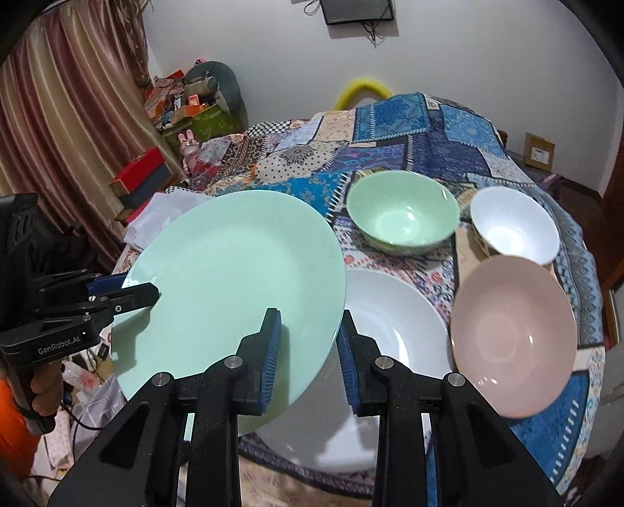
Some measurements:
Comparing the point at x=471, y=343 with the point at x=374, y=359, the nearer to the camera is the point at x=374, y=359.
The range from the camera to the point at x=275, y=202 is 171 mm.
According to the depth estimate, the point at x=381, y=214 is 329 mm from the camera.
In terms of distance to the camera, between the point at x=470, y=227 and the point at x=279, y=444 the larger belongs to the point at x=470, y=227.
